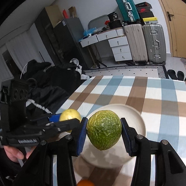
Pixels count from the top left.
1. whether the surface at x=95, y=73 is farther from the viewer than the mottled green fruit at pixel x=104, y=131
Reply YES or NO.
YES.
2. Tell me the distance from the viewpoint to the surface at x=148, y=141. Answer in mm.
Approximately 57 mm.
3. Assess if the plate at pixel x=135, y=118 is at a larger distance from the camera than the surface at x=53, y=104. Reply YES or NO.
NO.
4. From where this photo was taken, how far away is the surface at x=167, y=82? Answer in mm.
Approximately 293 mm.
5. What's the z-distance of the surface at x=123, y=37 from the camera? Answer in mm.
Approximately 1401 mm.
